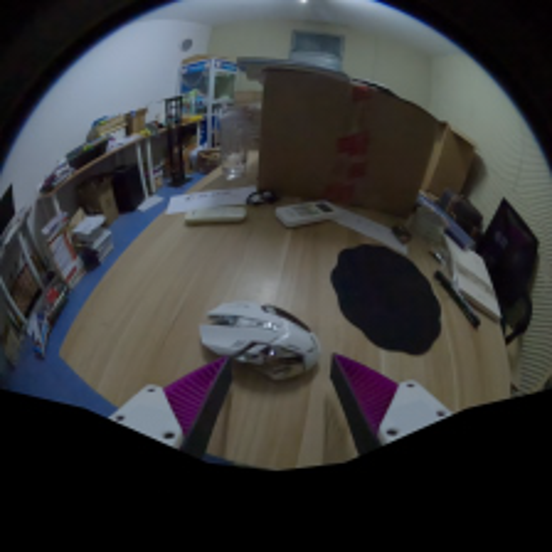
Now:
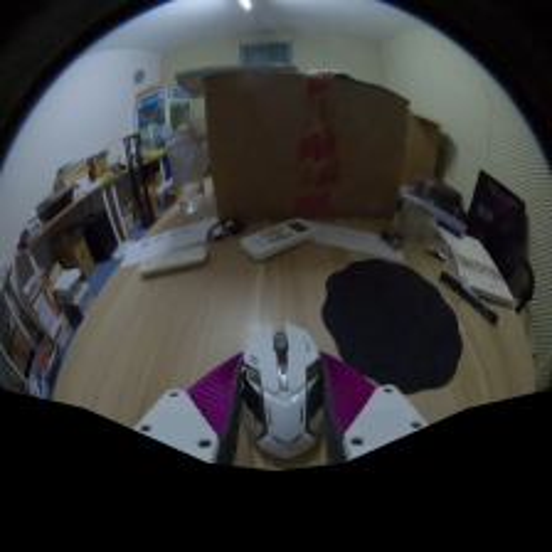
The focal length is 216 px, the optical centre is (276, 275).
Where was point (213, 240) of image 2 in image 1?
[251, 204]
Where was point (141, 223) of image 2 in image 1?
[171, 181]
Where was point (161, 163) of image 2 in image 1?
[198, 128]
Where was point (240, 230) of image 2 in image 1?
[275, 201]
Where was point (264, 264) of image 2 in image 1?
[292, 231]
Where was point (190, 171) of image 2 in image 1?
[238, 143]
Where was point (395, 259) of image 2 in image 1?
[399, 251]
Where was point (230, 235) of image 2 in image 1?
[266, 203]
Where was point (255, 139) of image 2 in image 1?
[301, 129]
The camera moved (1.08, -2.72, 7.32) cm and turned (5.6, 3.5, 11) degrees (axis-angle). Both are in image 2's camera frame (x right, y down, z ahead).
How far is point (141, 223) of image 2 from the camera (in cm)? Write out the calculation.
Match in image 1: (171, 181)
Lens distortion: too large to triangulate
Depth by eye ≈ 211.9 cm
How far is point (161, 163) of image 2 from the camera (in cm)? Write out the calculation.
Match in image 1: (198, 128)
Lens distortion: too large to triangulate
Depth by eye ≈ 240.9 cm
